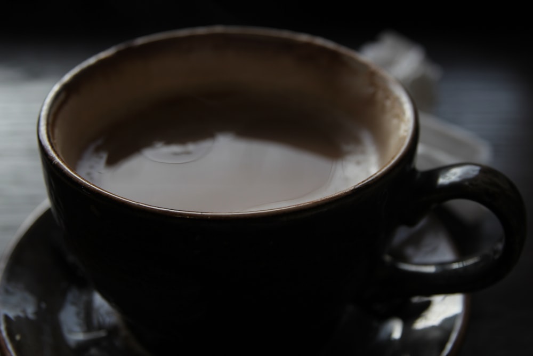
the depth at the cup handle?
214 mm
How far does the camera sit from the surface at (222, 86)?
274 mm
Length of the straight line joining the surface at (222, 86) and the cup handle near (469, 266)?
102 mm
